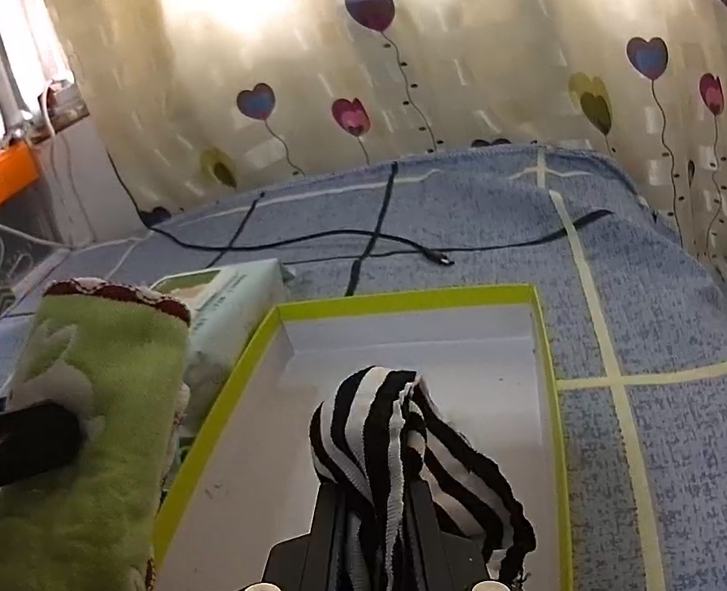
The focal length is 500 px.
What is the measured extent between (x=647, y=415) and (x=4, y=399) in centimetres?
26.0

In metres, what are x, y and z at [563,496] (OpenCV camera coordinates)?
(0.067, 0.065, 0.146)

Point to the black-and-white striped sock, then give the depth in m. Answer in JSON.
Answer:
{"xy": [410, 465], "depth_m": 0.103}

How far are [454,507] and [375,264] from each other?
0.907 feet

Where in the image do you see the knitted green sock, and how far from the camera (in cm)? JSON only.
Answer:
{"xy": [84, 450], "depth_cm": 11.6}

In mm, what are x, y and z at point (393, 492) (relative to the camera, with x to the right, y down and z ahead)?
(6, 38, 92)

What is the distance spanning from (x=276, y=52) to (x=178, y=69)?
12.6 cm

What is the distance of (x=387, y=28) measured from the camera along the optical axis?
53.3 cm

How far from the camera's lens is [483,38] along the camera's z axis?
0.479 meters

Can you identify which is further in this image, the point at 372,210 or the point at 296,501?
the point at 372,210

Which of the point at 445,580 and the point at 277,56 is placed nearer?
the point at 445,580

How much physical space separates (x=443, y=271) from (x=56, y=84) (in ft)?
2.510

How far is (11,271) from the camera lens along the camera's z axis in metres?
0.702

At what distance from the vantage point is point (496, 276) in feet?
1.103

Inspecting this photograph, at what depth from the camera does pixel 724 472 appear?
16.1cm

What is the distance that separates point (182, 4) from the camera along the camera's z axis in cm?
50.5

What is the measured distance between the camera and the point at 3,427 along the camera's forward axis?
10.1 centimetres

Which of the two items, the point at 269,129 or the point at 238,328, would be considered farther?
the point at 269,129

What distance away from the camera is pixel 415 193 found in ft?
1.598

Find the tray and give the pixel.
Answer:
(552,450)
